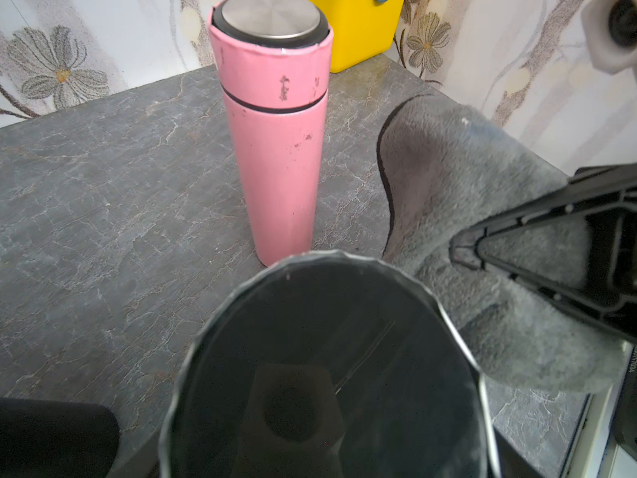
1. By what amount is pixel <49, 209> deeper than pixel <288, 128>?
0.165 m.
2. Which lies at the greater depth: pixel <540, 52> or pixel <121, 142>?
Pixel <540, 52>.
3. How far is pixel <178, 120> away from pixel <21, 272>?
0.253 m.
